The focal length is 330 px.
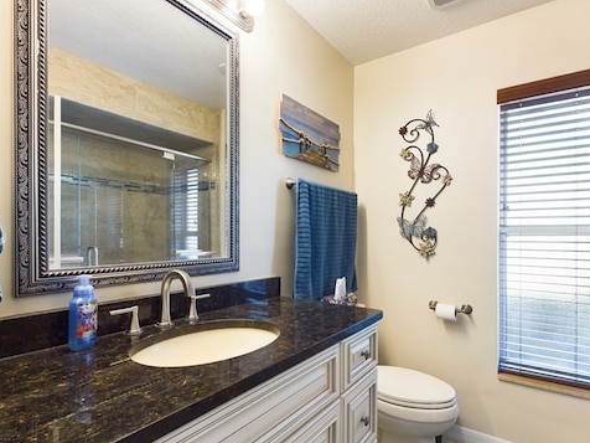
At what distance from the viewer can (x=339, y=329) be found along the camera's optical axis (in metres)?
1.00

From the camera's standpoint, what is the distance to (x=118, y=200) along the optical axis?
1.05 m

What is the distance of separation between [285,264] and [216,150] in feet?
2.11

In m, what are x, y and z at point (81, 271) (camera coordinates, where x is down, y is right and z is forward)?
(0.14, -0.59, 0.95)

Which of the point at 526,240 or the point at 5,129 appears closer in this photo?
the point at 5,129

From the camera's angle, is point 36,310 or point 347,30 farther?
point 347,30

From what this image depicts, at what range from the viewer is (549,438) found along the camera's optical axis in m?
1.51

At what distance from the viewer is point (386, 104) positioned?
211 cm

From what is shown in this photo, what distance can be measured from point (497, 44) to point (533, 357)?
1675 millimetres

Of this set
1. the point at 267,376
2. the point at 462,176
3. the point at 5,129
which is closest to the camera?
the point at 267,376

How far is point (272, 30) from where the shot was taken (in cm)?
163

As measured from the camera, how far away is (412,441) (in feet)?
4.79

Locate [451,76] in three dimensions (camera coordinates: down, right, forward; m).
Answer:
(-0.83, 0.91, 1.86)

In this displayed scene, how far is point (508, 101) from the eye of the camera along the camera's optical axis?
5.48ft

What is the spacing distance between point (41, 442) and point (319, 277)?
4.25ft

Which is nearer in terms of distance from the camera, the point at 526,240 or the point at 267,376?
the point at 267,376

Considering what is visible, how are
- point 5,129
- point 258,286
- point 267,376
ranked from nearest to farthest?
1. point 267,376
2. point 5,129
3. point 258,286

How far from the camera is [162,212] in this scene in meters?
1.17

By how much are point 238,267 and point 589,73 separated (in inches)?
72.8

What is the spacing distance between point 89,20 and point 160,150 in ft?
1.30

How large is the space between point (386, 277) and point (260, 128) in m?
1.18

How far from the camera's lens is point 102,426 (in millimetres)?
521

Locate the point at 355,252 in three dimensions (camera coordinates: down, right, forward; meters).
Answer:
(0.20, 0.39, 2.03)
